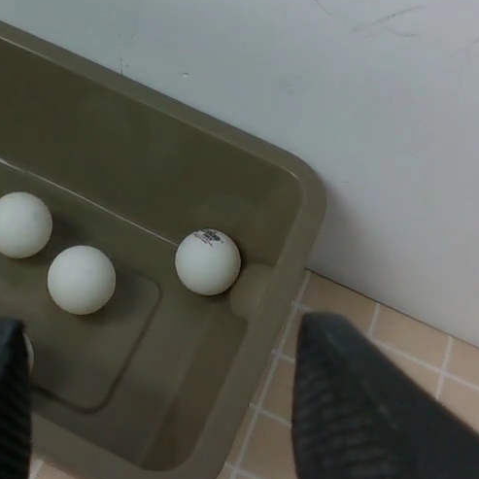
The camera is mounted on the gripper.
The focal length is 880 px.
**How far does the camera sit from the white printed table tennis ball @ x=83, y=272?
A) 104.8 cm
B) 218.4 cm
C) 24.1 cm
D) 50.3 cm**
D) 50.3 cm

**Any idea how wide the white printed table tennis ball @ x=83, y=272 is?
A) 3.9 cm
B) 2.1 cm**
A) 3.9 cm

